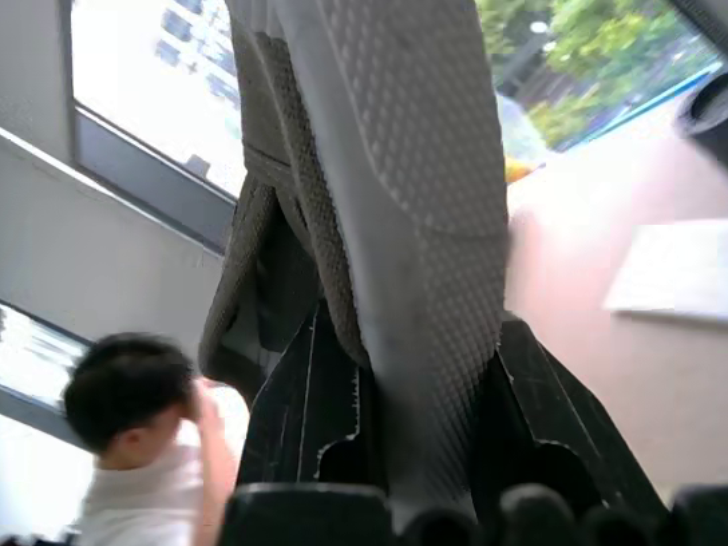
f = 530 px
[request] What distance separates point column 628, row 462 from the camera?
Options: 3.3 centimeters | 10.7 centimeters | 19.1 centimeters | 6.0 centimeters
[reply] 6.0 centimeters
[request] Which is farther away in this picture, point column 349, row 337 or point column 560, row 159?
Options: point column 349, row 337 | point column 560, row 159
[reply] point column 560, row 159
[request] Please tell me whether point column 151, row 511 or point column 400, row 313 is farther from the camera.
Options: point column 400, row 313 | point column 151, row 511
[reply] point column 151, row 511
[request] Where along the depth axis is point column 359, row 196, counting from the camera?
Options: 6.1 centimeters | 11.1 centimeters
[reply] 6.1 centimeters
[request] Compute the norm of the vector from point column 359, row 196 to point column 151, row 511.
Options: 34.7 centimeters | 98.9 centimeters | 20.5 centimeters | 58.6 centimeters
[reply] 98.9 centimeters
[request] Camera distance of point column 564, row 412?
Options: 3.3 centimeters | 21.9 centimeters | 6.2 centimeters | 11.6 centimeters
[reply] 6.2 centimeters
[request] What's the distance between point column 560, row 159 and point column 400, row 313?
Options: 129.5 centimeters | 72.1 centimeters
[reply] 72.1 centimeters
